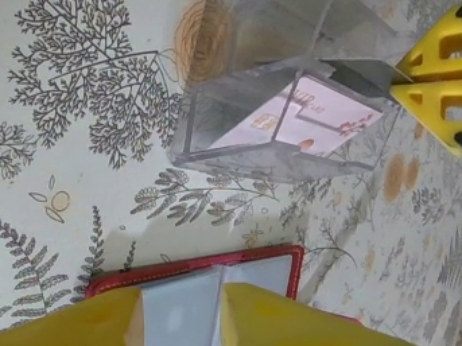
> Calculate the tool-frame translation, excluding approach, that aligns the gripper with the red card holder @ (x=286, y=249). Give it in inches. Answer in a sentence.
Go 2.4 inches right and 4.9 inches down.
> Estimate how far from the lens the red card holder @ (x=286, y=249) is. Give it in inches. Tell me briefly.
Close to 11.7 inches.
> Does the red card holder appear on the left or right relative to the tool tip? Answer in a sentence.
It's right for the red card holder.
